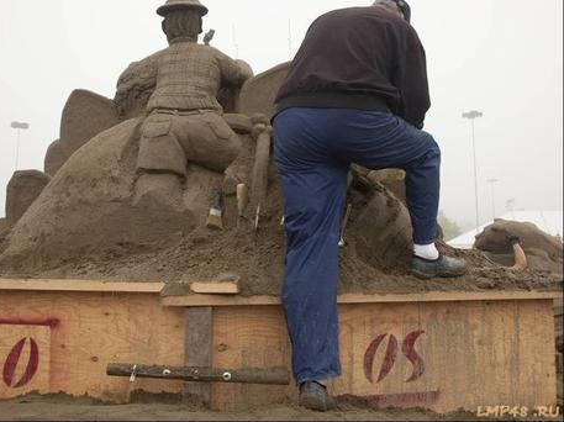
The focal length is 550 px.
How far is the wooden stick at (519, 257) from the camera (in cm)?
365.0
